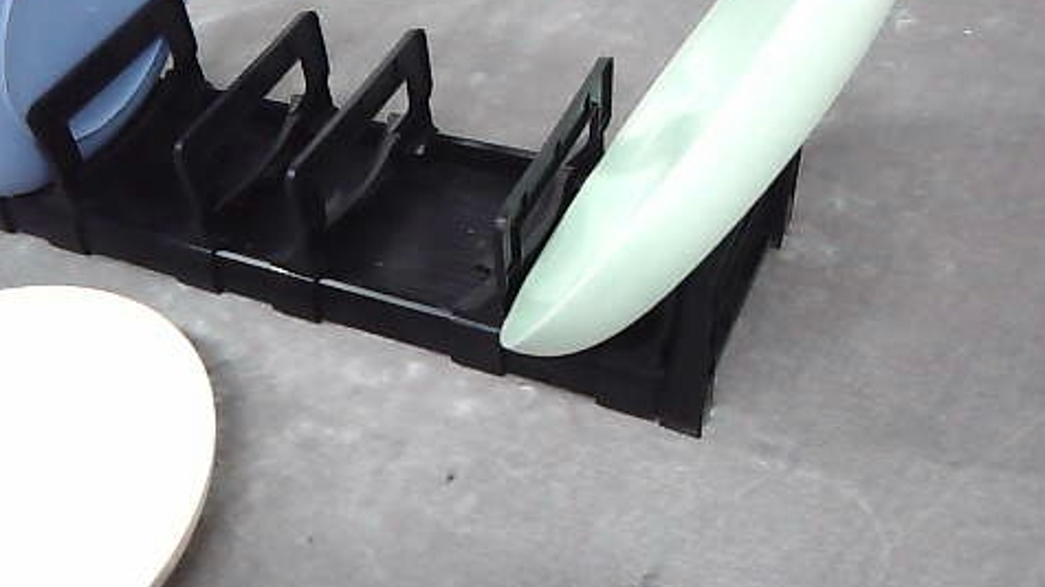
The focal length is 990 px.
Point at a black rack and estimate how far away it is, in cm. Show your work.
Position in the image: (394, 227)
Opposite edges: (321, 320), (405, 35)
Size in pixels = sqrt((405 - 321)**2 + (320 - 35)**2) = 297 px
Physical size ~ 12.3 cm
Distance from the camera = focal length * physical size / size in pixels = 990 * 12.3 / 297 = 41.0 cm
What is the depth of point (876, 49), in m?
0.492
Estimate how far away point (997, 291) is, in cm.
38.7
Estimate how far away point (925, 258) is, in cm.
40.2
